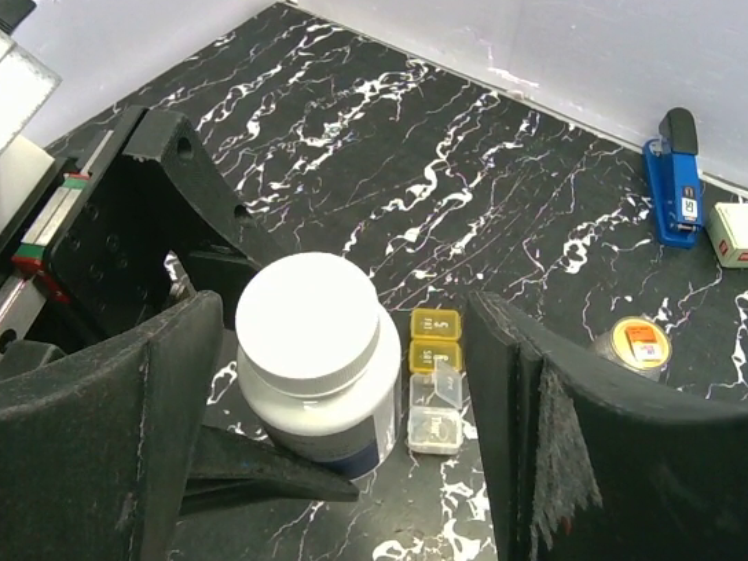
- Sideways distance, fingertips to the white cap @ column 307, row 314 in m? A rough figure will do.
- 0.01 meters left
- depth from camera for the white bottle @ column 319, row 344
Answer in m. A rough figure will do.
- 0.14 meters
